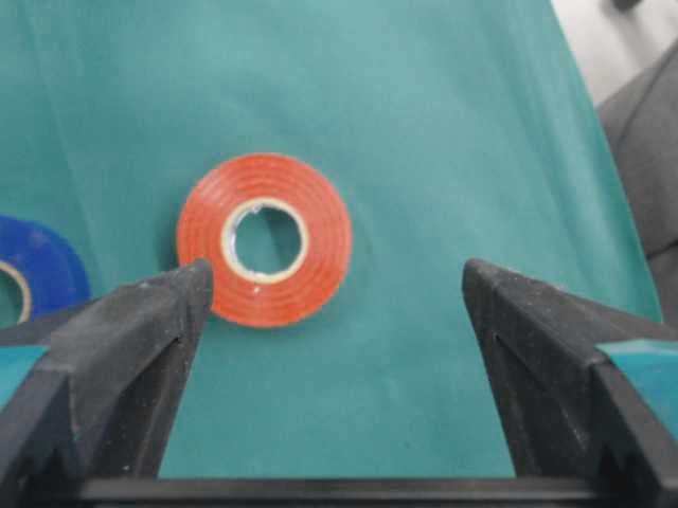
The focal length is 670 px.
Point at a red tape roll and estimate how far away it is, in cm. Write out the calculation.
Position in the image: (246, 184)
Edge pixels: (217, 167), (315, 311)
Size in pixels = sqrt((315 - 217)**2 + (311 - 167)**2) = 174 px
True size ~ 7.6 cm
Depth = focal length * true size / size in pixels = 670 * 7.6 / 174 = 29.3 cm
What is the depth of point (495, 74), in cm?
31.7
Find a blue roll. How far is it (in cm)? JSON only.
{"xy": [46, 267], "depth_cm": 29.2}
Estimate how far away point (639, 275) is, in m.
0.32
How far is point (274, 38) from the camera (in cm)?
31.5
